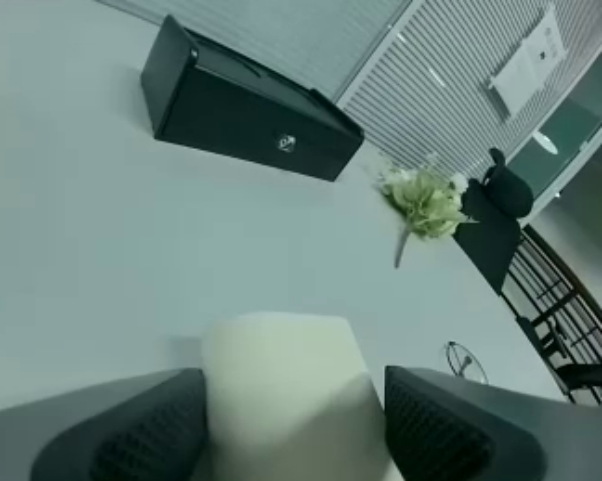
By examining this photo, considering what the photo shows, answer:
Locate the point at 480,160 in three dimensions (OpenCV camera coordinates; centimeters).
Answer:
(98.1, -43.6, 135.5)

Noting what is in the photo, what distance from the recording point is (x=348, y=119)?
36.6 centimetres

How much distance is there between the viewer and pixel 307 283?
0.199m

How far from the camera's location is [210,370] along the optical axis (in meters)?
0.094

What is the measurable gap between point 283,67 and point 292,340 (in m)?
0.876

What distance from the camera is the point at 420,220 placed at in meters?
0.440

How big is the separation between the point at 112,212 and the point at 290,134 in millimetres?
193

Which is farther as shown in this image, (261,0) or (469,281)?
(261,0)

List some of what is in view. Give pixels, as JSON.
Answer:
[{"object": "cream-white glasses case", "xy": [288, 470]}]

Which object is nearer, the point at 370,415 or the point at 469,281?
the point at 370,415

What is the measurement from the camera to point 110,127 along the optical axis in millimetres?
191

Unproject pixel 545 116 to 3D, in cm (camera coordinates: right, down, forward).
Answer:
(144.7, -73.3, 126.9)

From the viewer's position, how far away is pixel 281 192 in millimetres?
276

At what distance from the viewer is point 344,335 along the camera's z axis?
106mm

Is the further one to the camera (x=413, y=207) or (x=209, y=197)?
(x=413, y=207)

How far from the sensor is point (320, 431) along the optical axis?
80 mm

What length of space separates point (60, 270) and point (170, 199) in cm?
8.6

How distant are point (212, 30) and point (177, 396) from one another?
2.796 ft
